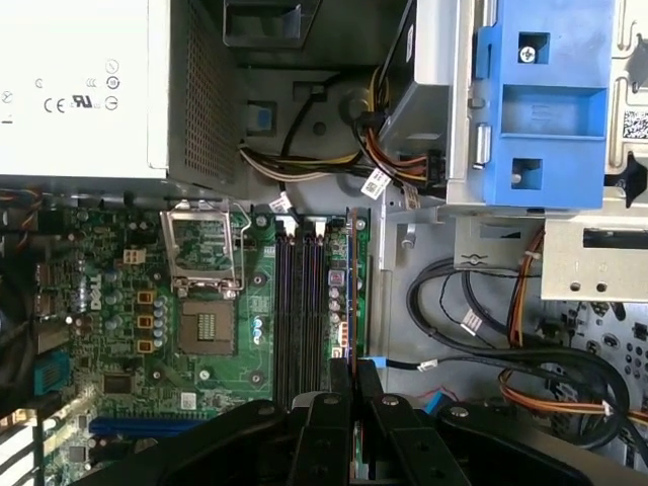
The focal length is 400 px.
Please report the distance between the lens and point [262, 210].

roughly 304 mm

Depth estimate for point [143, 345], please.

roughly 296 mm

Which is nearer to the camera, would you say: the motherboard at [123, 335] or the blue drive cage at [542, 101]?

the blue drive cage

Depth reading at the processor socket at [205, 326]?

roughly 299 mm

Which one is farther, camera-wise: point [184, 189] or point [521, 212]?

point [184, 189]

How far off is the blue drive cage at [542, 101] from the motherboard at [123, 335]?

roughly 304 mm

